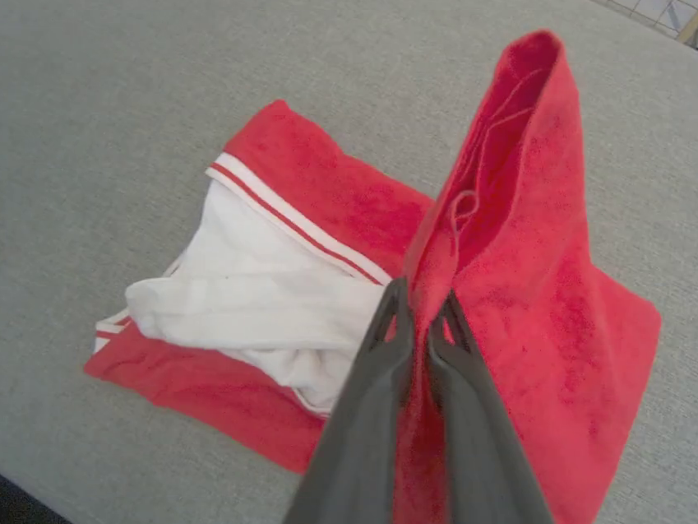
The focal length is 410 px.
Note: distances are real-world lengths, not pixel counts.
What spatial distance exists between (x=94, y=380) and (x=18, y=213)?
0.110m

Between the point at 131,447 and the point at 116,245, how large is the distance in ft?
0.346

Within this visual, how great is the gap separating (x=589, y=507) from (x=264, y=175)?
23.2 cm

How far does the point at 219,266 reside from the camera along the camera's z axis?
0.690 ft

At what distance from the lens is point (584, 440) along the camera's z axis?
0.615 ft

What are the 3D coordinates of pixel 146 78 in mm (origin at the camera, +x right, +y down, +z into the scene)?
(-128, -117, 272)

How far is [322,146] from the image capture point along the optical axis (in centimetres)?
23.4

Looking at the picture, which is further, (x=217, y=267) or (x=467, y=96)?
(x=467, y=96)

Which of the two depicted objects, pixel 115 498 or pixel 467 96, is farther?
pixel 467 96

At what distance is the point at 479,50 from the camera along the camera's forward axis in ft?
0.891

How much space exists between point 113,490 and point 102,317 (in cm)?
8.5

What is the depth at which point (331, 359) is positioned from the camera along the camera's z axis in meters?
0.193

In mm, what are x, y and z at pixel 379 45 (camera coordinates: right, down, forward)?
(21, -149, 274)

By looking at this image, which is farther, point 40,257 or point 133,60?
point 133,60

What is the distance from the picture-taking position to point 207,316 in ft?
0.636

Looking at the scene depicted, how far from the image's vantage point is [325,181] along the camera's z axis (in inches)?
9.00

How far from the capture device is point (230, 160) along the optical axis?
0.731 feet
